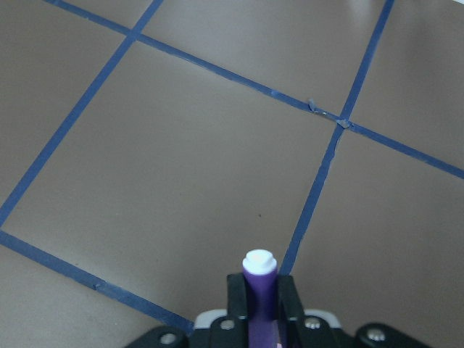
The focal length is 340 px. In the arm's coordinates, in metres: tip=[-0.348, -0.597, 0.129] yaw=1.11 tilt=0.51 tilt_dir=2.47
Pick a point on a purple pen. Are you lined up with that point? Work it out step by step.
Purple pen: pixel (259, 293)
Spot straight below the gripper: (233, 302)
Gap right in the image ≈ -0.004 m
Gap up in the image ≈ 0.000 m
Image right, in the arm's axes = (cos(yaw), sin(yaw)) = (cos(1.11), sin(1.11)) = (0.445, 0.896)
Image up, in the arm's axes = (-sin(yaw), cos(yaw)) = (-0.896, 0.445)
Move = gap right · image right + gap up · image up = -0.004 · (0.445, 0.896) + 0.000 · (-0.896, 0.445) = (-0.002, -0.004) m
Target = tip + move = (-0.348, -0.597) + (-0.002, -0.004) = (-0.350, -0.601) m
Length of the move = √((-0.002)² + (-0.004)²) = 0.004 m
Lined up (within 0.02 m)? 0.004 < 0.02, so yes
